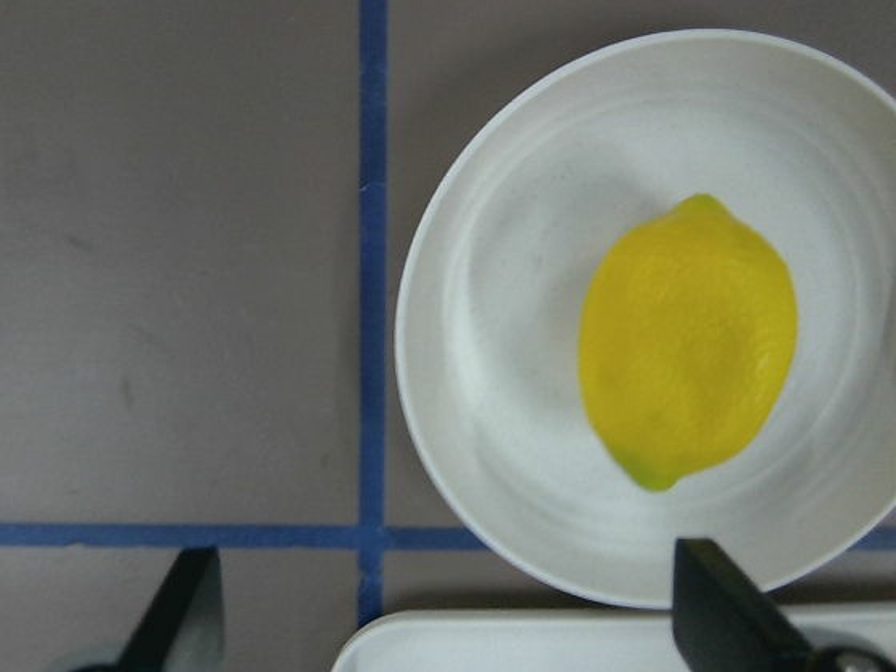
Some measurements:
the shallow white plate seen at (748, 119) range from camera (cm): 25.6
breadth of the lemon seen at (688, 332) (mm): 70
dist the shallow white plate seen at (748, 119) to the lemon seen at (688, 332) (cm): 9.0
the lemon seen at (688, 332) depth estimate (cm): 21.5
